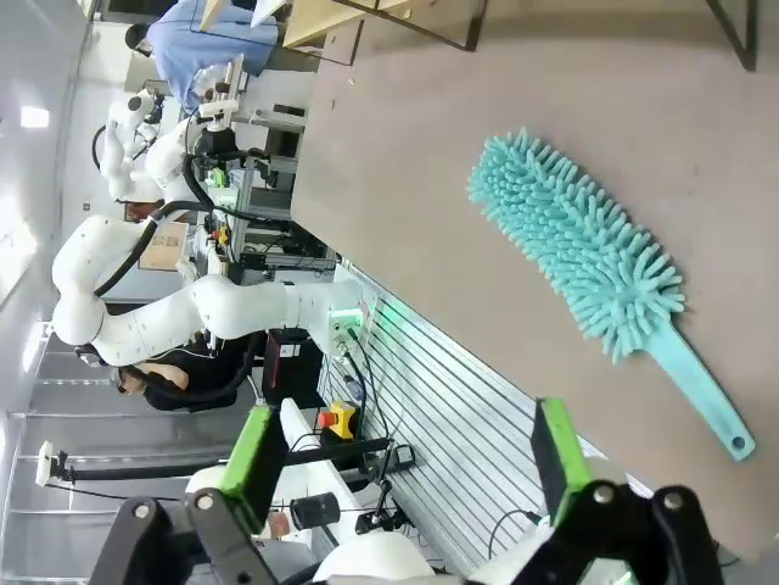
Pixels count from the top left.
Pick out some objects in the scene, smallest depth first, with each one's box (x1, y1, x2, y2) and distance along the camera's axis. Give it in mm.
- wooden board: [292, 0, 779, 557], 337 mm
- teal microfiber duster: [469, 129, 755, 461], 352 mm
- black metal frame: [50, 438, 393, 484], 475 mm
- black metal frame: [331, 0, 488, 52], 548 mm

